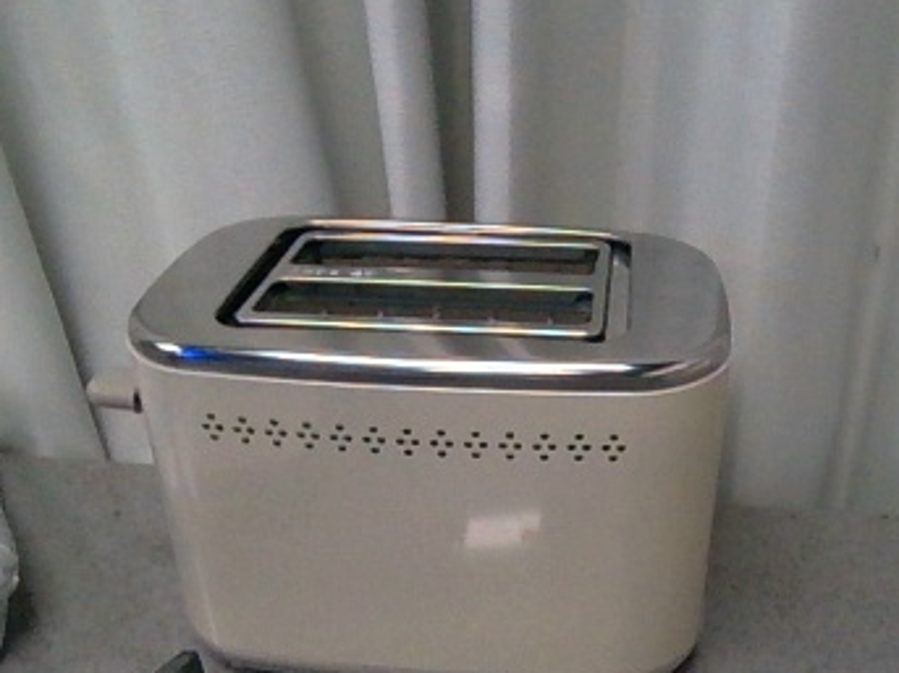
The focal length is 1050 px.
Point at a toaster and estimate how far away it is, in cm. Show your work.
Location: (439, 436)
Endpoints: (154, 446), (717, 468)
Size in the image = √((717 − 154)² + (468 − 446)²) = 563 px
True size ≈ 23.5 cm
Distance = focal length × true size ÷ size in the image = 1050 × 23.5 ÷ 563 = 43.8 cm
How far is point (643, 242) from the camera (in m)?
0.504
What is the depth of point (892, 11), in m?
0.523
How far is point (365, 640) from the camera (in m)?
0.469
